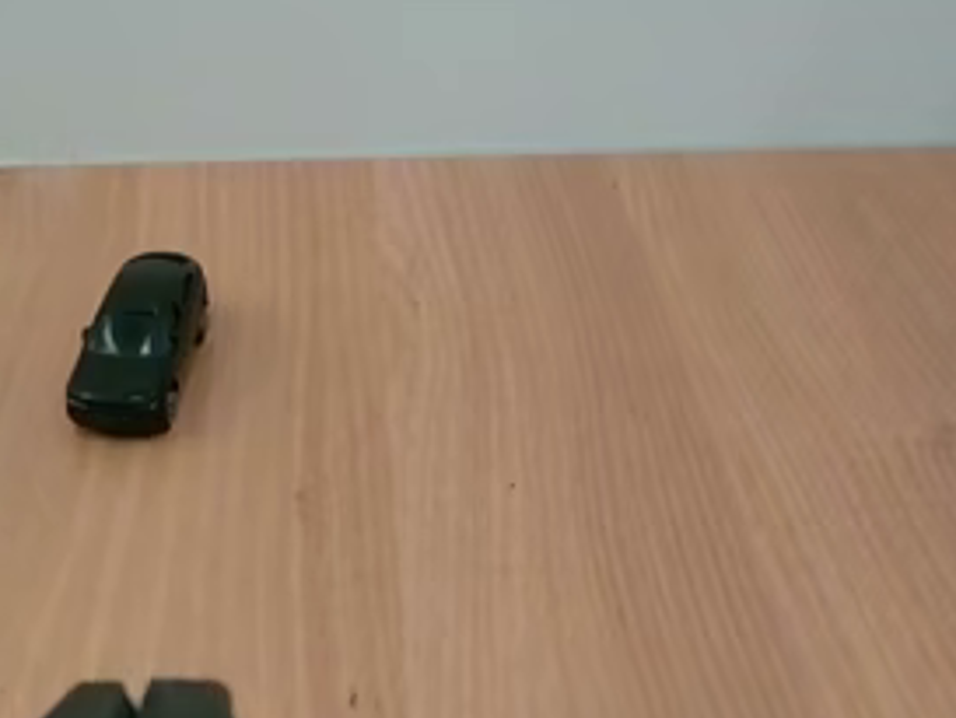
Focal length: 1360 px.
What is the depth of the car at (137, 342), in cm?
37.9
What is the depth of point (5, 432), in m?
0.360
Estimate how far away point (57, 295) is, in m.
0.416
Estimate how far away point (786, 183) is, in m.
0.463
